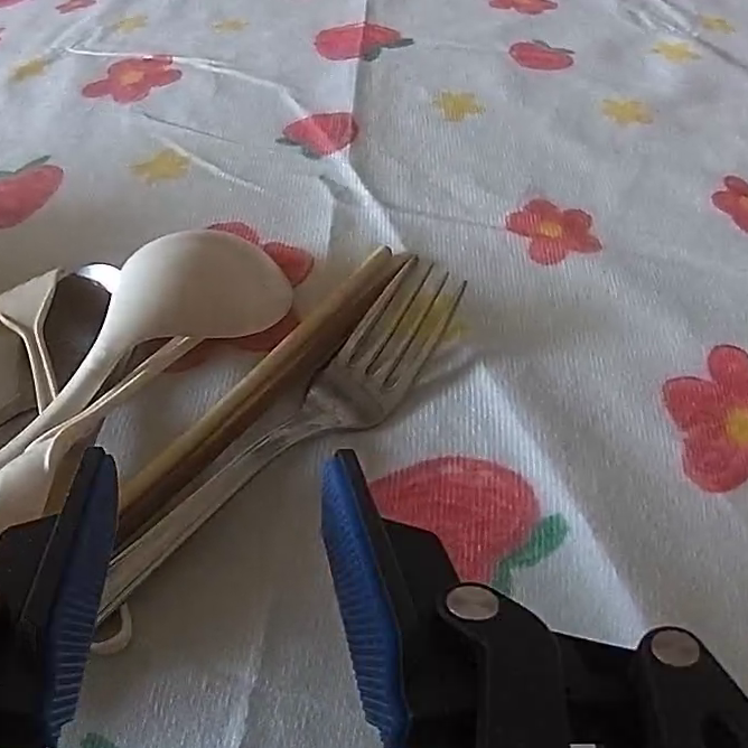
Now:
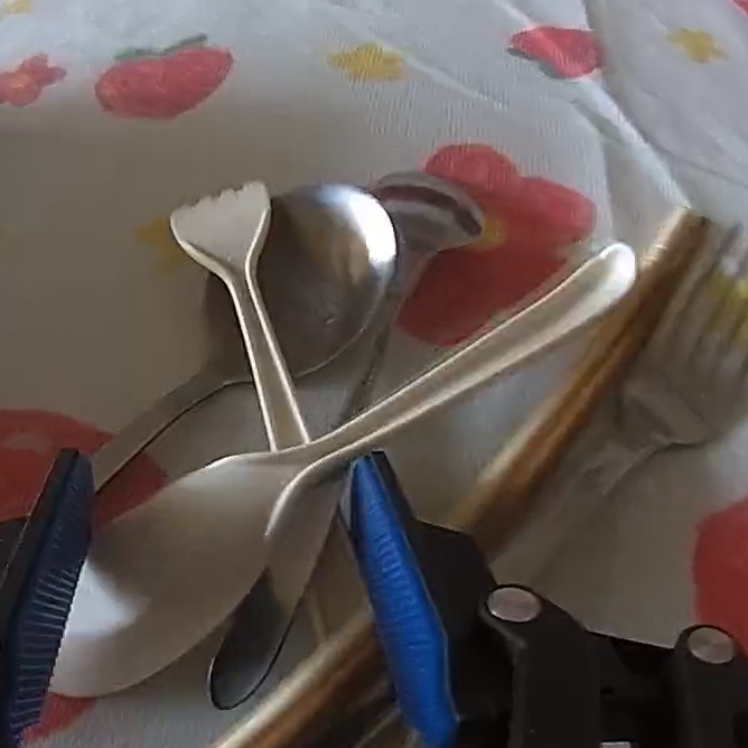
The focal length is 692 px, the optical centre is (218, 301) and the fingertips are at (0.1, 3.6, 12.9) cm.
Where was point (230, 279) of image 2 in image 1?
[26, 337]
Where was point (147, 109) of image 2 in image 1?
out of view
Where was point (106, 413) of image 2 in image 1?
out of view
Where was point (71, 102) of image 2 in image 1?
out of view
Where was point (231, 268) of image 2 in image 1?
[26, 329]
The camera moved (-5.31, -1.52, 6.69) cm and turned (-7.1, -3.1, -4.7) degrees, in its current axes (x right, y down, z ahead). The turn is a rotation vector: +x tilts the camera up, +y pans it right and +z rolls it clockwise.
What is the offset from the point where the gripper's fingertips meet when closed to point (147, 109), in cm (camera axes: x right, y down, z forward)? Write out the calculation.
In image 1: out of view, so can't triangulate
Estimated depth ≈ 22.6 cm
Right of the camera ≈ -2.4 cm
Down from the camera ≈ -6.5 cm
Offset = (right, down, depth) - fingertips = (-2.4, -6.5, 22.6) - (0.1, 3.6, 12.9) = (-2.5, -10.1, 9.7) cm
Between the fingers? no
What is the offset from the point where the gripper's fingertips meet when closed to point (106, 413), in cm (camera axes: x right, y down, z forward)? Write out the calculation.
In image 1: out of view, so can't triangulate
Estimated depth ≈ 15.4 cm
Right of the camera = (x - centre x) × depth / focal length = (106 - 218) × 15.4 / 692 = -2.5 cm
Down from the camera = (y - centre y) × depth / focal length = (413 - 301) × 15.4 / 692 = 2.5 cm
Offset = (right, down, depth) - fingertips = (-2.5, 2.5, 15.4) - (0.1, 3.6, 12.9) = (-2.6, -1.1, 2.5) cm
Between the fingers? no
